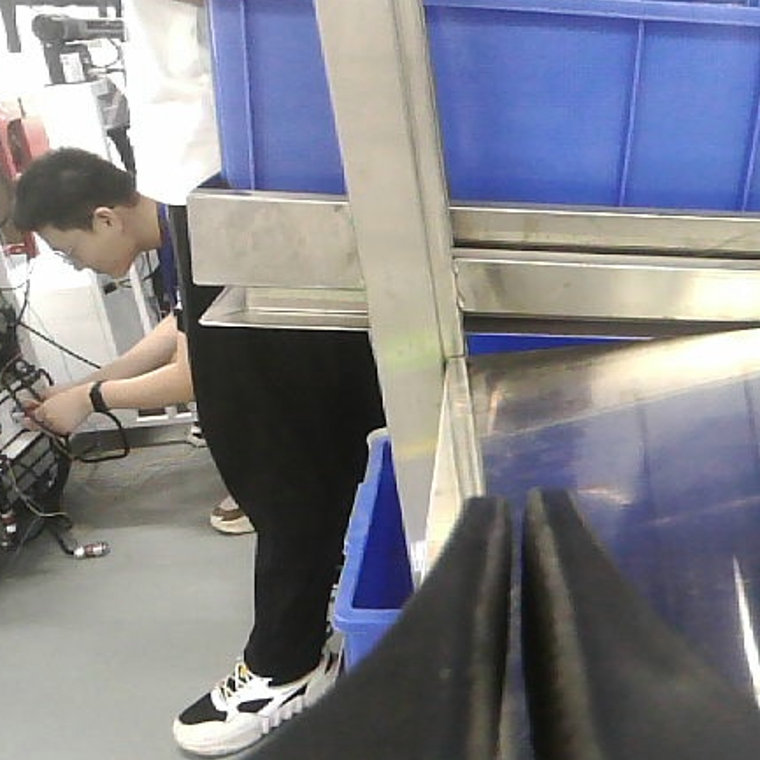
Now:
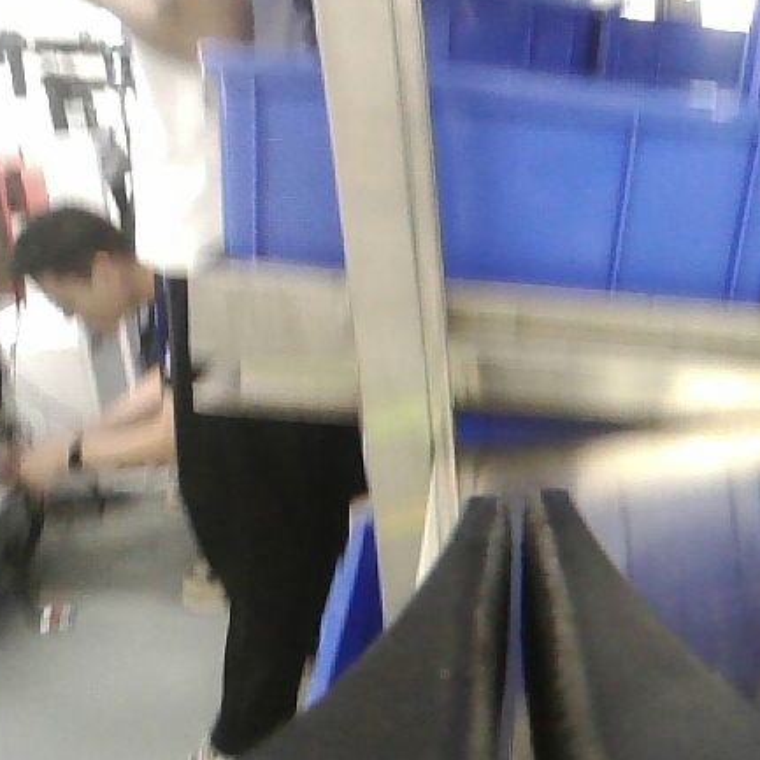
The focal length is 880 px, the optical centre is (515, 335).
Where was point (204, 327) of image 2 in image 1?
[209, 253]
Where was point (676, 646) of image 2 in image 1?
on the gripper
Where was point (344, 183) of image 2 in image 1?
[342, 96]
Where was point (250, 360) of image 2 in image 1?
[257, 286]
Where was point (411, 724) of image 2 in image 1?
on the gripper
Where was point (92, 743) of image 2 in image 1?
[132, 670]
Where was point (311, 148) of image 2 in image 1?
[306, 64]
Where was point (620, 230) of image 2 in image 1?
[628, 138]
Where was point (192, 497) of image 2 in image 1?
[213, 431]
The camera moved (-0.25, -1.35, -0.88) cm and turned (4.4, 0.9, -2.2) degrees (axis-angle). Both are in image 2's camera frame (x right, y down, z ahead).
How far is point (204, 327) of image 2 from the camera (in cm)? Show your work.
In image 1: (209, 253)
Lens distortion: small
With the camera's turn undone = (209, 253) rotated by (-4.4, -0.9, 2.2) degrees = (197, 309)
Disparity in y = 309 − 327 = -18 px
Pixels from centre = 309 − 335 = -26 px
Depth = (focal length × move down − pixels from centre × move ahead) / disparity = (880 × (-1.35) − (-26) × (-0.88)) / (-18) = (-1188 − 22.88) / (-18) = -1210.88 / (-18) = 67.3 cm
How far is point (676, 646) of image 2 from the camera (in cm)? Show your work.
In image 1: it moves with the camera, so can't triangulate
Depth ≈ 8.1 cm
